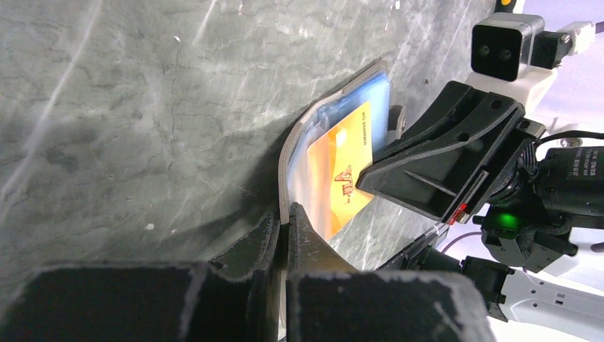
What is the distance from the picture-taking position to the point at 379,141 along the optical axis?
0.219 metres

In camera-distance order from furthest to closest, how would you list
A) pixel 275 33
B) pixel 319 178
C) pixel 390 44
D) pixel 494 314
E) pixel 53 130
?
pixel 494 314
pixel 390 44
pixel 319 178
pixel 275 33
pixel 53 130

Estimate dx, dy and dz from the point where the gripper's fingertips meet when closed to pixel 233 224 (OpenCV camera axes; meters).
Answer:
(-0.027, 0.008, 0.002)

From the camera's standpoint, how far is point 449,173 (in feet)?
0.755

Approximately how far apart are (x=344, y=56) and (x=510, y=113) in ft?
0.415

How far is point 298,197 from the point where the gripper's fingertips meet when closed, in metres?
0.019

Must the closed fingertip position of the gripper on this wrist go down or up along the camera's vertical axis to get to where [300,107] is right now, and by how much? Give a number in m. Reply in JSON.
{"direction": "up", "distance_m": 0.052}

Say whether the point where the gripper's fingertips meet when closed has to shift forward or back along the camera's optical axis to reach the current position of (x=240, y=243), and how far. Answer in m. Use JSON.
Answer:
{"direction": "back", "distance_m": 0.056}

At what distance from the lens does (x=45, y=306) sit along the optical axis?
31mm

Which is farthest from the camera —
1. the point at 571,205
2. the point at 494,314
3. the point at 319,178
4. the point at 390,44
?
the point at 494,314

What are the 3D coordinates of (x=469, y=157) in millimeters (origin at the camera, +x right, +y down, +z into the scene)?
(123, -11, 224)

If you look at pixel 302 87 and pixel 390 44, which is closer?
pixel 302 87

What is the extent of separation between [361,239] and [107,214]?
0.244m

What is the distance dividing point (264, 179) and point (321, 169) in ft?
0.126

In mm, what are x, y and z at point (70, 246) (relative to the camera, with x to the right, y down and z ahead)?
(-72, 23, 96)

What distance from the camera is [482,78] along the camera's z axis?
0.252 meters

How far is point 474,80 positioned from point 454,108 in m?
0.046

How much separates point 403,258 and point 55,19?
0.477 metres

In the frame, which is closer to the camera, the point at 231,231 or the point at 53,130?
the point at 53,130

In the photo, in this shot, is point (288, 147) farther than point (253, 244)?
Yes

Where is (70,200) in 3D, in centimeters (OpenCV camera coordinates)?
(-7.0, 0.8, 9.2)

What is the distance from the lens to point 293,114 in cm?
16.1

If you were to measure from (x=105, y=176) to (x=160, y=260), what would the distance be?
0.144ft

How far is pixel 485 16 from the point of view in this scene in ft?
1.371

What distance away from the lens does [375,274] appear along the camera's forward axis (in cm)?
3.4

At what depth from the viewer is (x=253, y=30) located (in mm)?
125

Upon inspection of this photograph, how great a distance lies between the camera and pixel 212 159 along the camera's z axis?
0.422 ft
